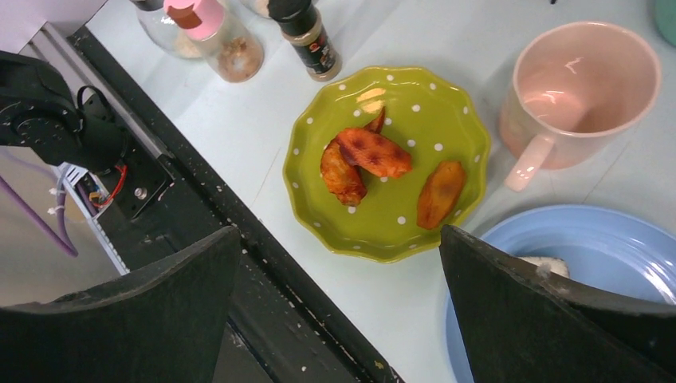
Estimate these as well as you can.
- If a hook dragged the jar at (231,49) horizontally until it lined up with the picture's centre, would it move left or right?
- Right.
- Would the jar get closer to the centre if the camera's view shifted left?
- Yes.
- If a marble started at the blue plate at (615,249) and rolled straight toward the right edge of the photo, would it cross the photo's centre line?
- No.
